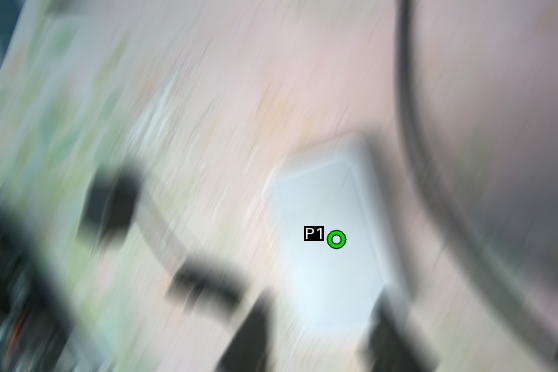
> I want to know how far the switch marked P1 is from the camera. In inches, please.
6.4 inches
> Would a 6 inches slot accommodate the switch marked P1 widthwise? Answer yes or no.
yes
